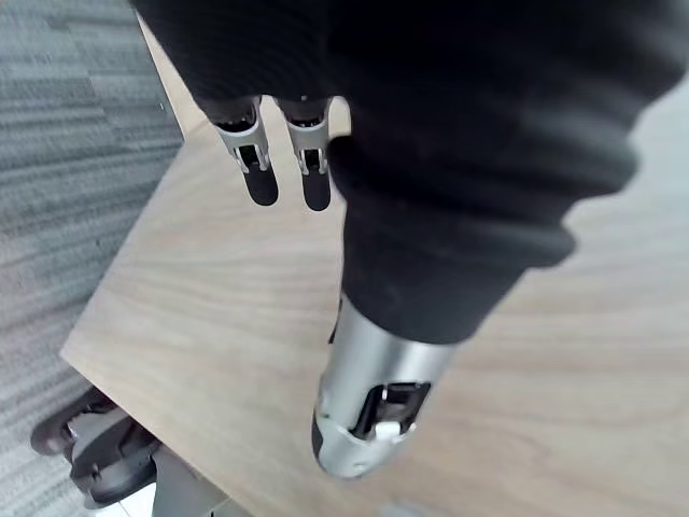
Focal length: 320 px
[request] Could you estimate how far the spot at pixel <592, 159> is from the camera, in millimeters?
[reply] 46
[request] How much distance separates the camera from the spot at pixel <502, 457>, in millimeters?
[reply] 156
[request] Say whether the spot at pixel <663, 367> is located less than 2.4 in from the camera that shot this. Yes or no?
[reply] No
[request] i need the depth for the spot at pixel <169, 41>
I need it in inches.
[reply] 2.5
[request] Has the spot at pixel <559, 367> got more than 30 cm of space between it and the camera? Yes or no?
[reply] No
